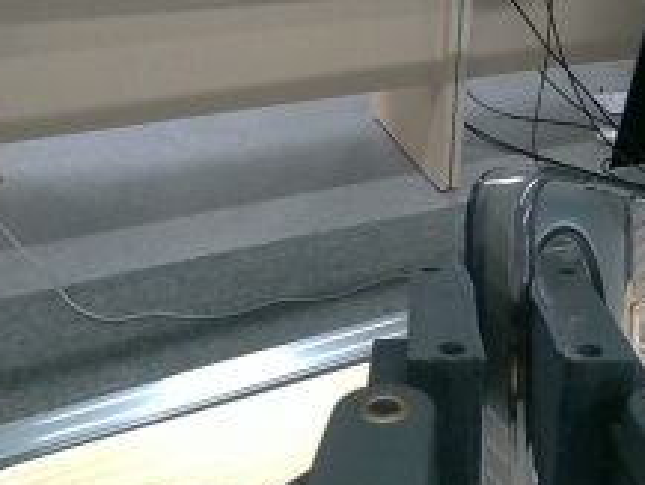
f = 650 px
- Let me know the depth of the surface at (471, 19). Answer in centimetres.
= 154.8
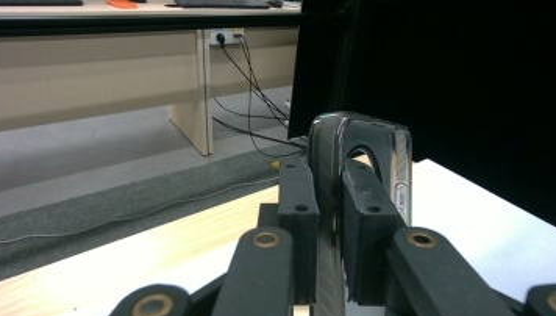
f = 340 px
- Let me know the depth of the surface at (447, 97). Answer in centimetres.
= 112.4
